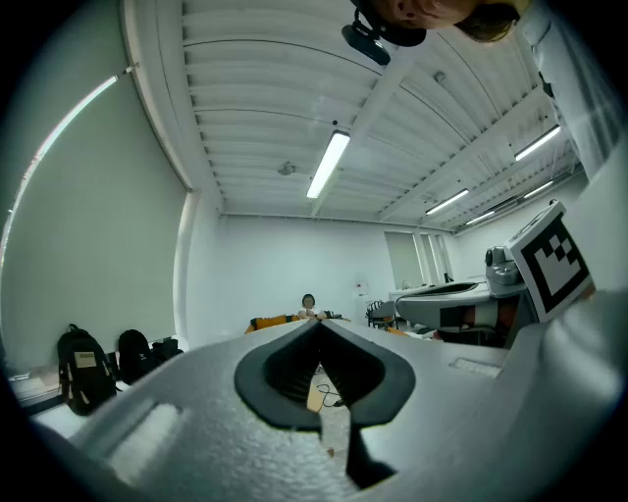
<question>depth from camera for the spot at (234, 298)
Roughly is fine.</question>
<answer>252 centimeters</answer>
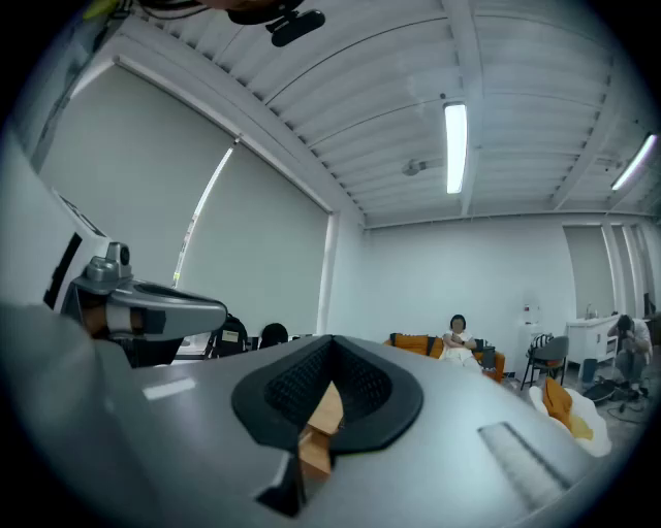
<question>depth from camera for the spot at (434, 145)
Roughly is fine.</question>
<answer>139 centimeters</answer>
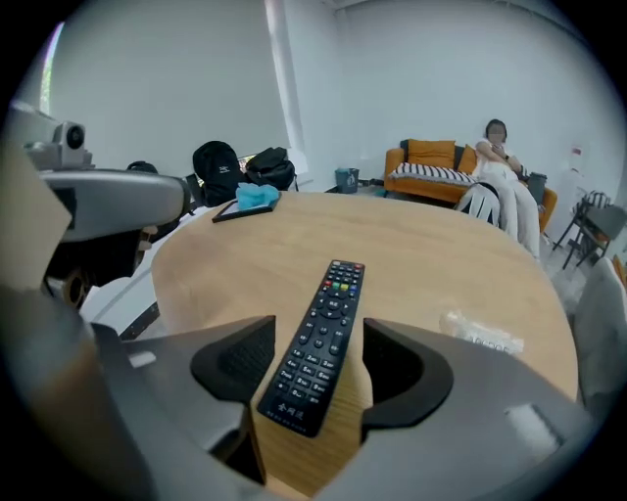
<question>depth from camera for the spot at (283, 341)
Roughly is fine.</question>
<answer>13 centimeters</answer>
